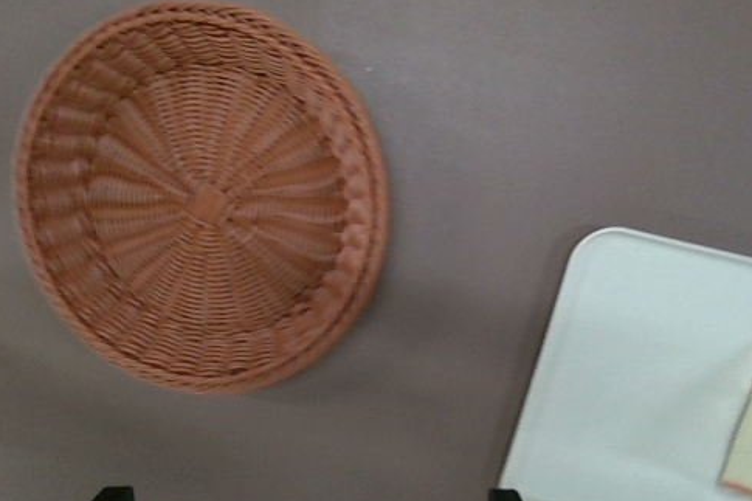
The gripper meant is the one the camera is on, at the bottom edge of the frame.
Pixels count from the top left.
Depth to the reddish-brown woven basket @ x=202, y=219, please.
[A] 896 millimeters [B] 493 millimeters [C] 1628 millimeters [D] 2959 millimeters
[B]
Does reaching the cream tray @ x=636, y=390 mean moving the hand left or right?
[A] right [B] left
[A]
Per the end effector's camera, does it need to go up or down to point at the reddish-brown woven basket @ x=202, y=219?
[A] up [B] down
[A]
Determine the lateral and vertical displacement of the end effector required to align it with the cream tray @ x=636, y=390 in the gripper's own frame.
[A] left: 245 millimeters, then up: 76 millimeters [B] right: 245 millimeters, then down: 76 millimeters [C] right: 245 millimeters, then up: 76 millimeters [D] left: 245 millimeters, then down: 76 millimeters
[B]
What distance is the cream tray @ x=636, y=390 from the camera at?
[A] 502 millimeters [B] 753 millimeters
[A]
